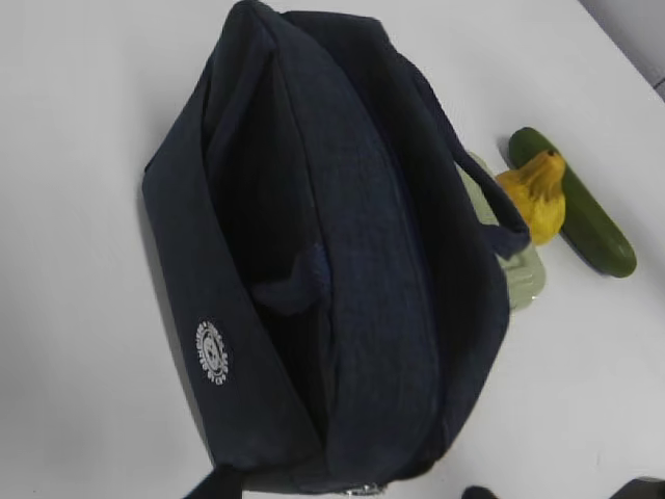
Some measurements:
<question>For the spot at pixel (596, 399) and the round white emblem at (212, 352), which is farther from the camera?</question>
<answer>The spot at pixel (596, 399)</answer>
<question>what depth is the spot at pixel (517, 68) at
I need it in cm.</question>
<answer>64.3 centimetres</answer>
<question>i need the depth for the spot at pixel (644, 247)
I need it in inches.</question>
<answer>22.5 inches</answer>
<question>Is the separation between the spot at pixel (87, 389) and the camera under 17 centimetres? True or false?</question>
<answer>False</answer>
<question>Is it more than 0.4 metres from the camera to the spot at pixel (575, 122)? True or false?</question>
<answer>True</answer>
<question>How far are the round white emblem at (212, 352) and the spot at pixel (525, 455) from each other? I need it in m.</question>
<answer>0.270 metres</answer>
